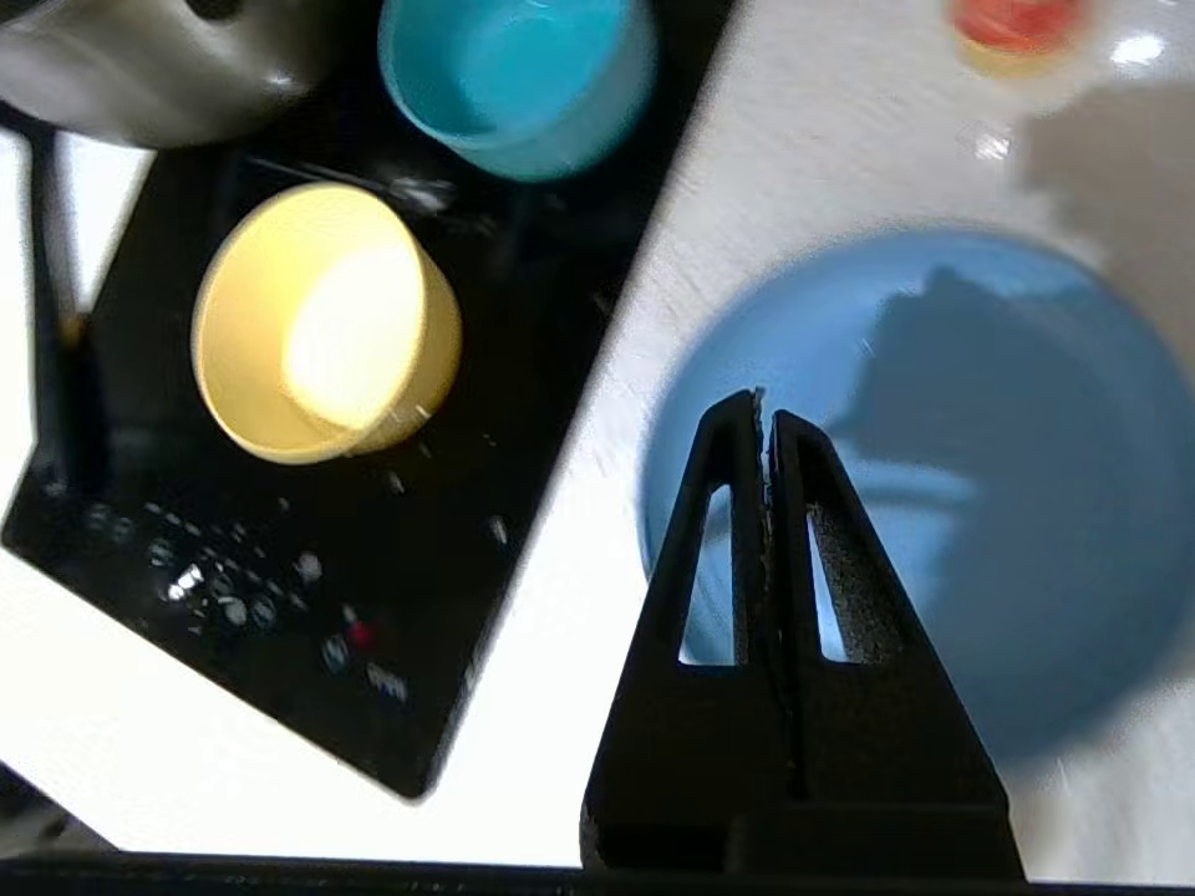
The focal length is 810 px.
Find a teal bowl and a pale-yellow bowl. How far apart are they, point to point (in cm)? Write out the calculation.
Teal bowl: pixel (522, 75), depth ≈ 37.4 cm
Pale-yellow bowl: pixel (321, 324), depth ≈ 38.6 cm
Gap in the image plane ≈ 15.0 cm
Depth gap = 38.6 - 37.4 = 1.2 cm
Total distance = √(gap in the image plane² + depth gap²) = √(15.0² + 1.2²) = 15.0 cm
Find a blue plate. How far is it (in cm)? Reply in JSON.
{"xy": [1001, 498], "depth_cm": 29.8}
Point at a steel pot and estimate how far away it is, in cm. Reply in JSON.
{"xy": [117, 57], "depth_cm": 33.3}
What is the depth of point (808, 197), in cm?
33.5
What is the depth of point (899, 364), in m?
0.313
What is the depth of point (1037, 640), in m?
0.287
